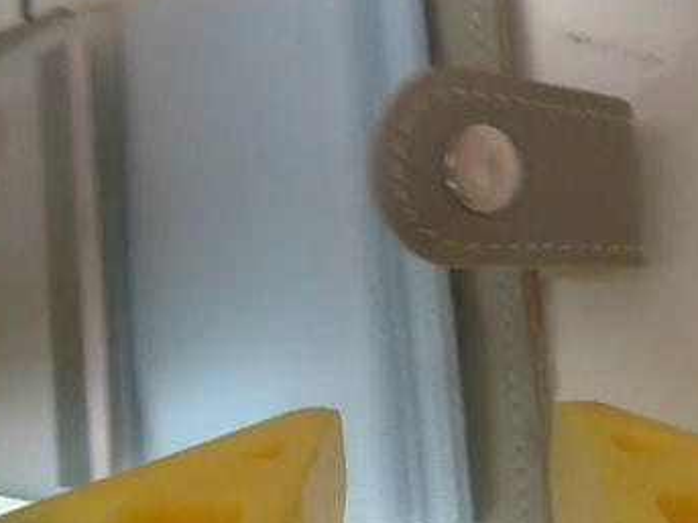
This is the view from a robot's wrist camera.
Prompt: If the gripper moves 0.097 m in the direction it points, is it still short of the card holder near <269, 245>, or not?
A: Yes
B: No
Response: B

Prompt: does the tool need to go right to center on the card holder near <269, 245>
A: No
B: Yes
Response: A

